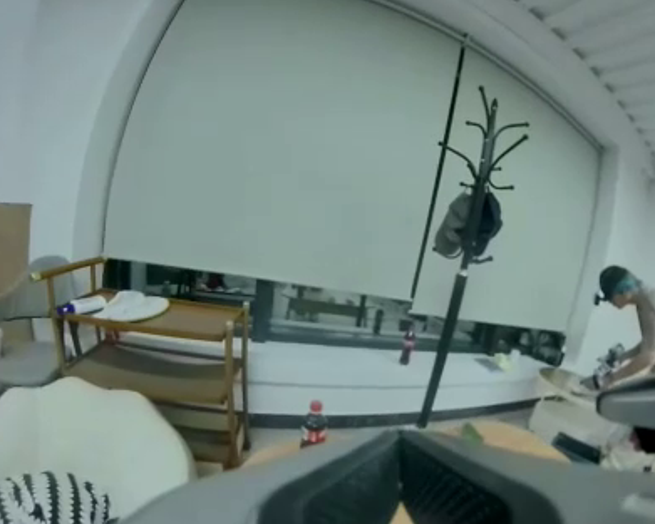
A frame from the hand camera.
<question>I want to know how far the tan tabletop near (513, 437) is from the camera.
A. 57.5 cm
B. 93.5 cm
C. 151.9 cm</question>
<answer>A</answer>
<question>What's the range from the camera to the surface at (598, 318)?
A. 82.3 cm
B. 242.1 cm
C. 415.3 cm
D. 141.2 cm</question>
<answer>D</answer>
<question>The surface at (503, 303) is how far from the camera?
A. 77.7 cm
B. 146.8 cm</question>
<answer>B</answer>
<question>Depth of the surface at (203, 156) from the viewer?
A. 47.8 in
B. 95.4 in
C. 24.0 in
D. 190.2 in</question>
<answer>A</answer>
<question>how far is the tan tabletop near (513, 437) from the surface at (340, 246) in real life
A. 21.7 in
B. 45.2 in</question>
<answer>B</answer>
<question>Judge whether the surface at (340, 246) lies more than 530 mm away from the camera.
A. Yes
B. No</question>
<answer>A</answer>
